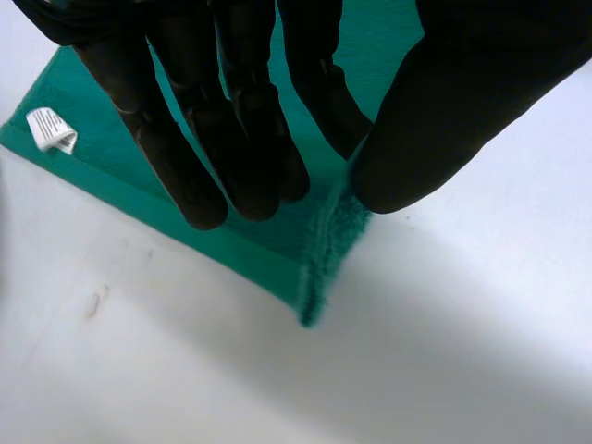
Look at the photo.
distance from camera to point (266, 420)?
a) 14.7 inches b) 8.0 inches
b
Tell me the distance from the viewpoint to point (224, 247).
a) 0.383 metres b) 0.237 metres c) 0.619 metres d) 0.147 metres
b
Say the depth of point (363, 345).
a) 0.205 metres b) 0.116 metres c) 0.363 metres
a
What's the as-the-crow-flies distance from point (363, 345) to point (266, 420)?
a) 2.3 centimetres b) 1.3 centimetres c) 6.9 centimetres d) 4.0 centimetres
c
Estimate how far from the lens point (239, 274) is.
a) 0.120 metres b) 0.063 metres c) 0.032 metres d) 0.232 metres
d
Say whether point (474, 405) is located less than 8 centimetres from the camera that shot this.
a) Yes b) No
b
